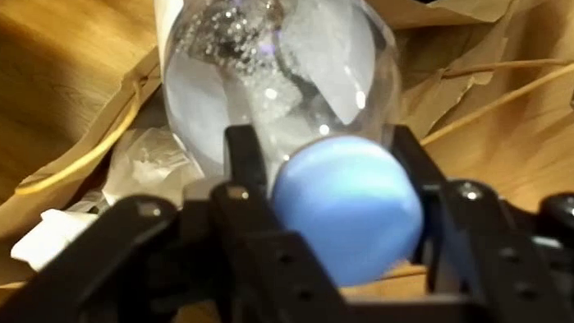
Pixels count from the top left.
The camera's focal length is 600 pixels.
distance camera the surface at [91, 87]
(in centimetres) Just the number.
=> 86.8
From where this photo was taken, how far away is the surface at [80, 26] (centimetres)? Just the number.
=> 88.5
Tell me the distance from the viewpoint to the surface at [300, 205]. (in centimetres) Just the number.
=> 14.0
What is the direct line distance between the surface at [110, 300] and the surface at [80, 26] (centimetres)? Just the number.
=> 86.6
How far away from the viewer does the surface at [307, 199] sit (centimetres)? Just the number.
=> 14.0
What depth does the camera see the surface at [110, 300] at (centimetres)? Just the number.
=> 10.2
